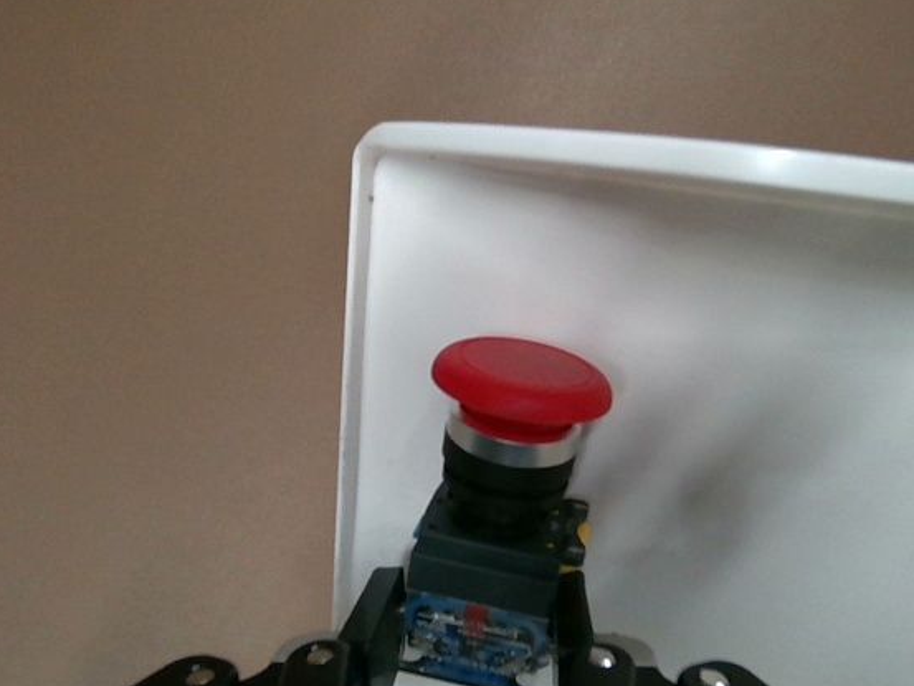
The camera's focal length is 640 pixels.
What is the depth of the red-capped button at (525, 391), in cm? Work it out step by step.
Actual size ~ 3.8 cm
Edges: (432, 373), (607, 408)
Size in the image = sqrt((607 - 432)**2 + (408 - 373)**2) = 178 px
Depth = focal length * actual size / size in the image = 640 * 3.8 / 178 = 13.7 cm
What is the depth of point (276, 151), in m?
0.30
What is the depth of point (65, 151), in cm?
30.8
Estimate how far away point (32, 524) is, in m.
0.37
